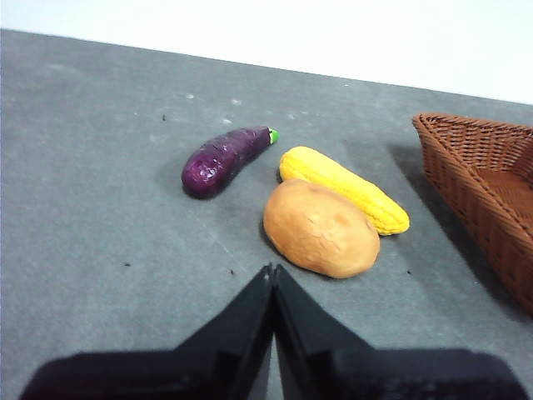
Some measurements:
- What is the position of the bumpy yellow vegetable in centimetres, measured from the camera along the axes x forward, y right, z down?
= (35.6, 2.8, -3.6)
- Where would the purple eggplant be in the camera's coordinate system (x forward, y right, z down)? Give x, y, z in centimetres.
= (32.9, -5.3, -2.9)
